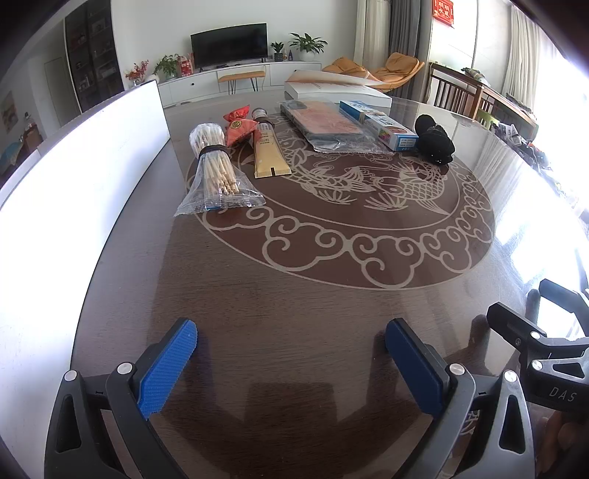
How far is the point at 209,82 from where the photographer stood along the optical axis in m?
1.99

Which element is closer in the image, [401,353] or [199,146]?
[401,353]

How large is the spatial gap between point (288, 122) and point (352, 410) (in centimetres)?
33.4

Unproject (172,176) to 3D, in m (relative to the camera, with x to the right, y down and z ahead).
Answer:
(-0.124, -0.084, 0.211)

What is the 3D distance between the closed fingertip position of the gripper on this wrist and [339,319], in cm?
3.1

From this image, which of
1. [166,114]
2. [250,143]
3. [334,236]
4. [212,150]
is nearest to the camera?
[334,236]

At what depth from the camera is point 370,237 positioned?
6.09 inches

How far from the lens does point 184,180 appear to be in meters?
0.20

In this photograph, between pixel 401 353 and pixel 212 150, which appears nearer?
pixel 401 353

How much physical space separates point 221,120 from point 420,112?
44.8cm

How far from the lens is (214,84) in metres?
2.03

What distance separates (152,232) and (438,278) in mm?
220

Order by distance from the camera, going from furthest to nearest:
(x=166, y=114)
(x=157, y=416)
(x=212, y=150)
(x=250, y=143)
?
1. (x=166, y=114)
2. (x=250, y=143)
3. (x=212, y=150)
4. (x=157, y=416)

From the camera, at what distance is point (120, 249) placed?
152 millimetres

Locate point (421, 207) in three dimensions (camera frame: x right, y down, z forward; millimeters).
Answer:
(120, -42, 175)

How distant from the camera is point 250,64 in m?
1.91

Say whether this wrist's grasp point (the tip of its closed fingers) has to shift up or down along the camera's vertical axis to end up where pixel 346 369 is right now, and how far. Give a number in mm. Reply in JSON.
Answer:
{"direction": "down", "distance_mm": 23}

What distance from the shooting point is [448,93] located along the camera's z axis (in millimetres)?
1364

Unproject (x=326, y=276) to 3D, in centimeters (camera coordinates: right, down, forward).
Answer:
(2.3, 1.3, 13.6)

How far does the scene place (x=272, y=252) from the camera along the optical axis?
0.15 metres

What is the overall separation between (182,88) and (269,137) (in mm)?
2870

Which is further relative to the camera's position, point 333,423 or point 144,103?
point 144,103

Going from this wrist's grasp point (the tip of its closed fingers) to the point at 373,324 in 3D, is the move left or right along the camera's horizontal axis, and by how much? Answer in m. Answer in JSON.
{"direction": "right", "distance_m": 0.048}

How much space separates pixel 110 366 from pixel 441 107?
2.71 m

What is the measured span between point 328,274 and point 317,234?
3.3cm

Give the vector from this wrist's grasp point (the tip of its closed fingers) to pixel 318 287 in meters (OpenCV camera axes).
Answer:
(0.018, -0.016, 0.001)

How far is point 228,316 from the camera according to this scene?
4.78 inches
